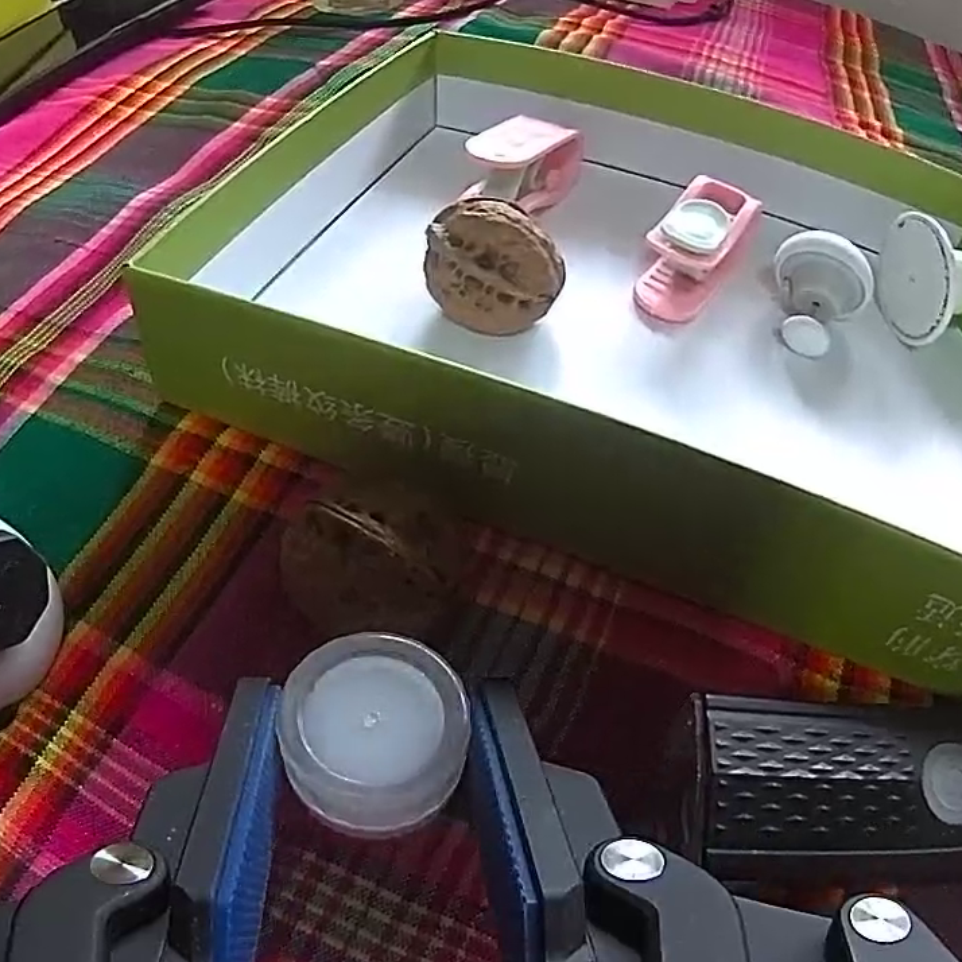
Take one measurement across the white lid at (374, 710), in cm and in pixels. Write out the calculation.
Actual size ≈ 3.0 cm
Edges: (374, 633), (374, 837)
Size in the image = 837 - 633 = 204 px
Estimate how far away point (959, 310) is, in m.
0.165
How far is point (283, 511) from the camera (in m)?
0.158
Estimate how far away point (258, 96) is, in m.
0.283
